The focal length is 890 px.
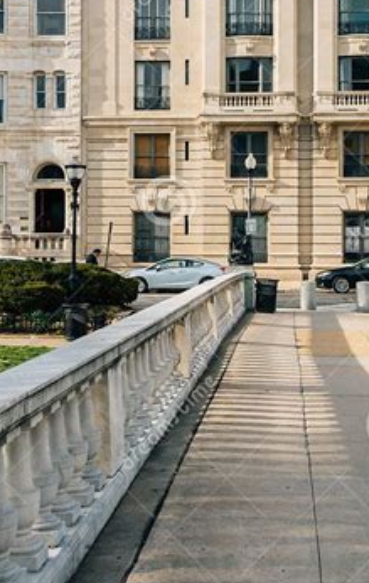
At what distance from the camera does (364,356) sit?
14488mm

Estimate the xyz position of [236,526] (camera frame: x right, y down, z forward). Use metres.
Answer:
(0.32, 1.43, 5.50)

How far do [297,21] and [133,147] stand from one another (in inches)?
394

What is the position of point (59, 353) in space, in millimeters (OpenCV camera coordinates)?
(-753, 371, 5494)

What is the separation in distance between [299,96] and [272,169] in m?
3.75

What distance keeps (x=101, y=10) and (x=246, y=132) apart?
9.44 metres

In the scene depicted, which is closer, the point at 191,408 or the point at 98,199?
the point at 191,408

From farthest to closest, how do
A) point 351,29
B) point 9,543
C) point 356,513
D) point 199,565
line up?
point 351,29
point 356,513
point 199,565
point 9,543

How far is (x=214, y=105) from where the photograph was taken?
4210 cm

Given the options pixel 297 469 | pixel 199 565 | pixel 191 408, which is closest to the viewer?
pixel 199 565

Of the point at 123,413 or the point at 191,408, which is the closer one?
the point at 123,413

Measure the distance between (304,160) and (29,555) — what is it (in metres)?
39.7

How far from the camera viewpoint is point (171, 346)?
9.45m

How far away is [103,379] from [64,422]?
0.91 m

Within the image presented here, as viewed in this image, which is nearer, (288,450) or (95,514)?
(95,514)

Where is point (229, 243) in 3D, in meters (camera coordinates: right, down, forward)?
(2.19, -2.31, 42.85)

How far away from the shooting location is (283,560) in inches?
194

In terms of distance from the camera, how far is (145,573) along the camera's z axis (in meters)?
4.74

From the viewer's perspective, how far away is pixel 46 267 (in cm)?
2226

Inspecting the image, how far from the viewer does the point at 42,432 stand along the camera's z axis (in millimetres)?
4514

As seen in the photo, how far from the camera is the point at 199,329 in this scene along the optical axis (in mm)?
12515

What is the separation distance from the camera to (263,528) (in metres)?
5.47

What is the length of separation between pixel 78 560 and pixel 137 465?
6.11 feet
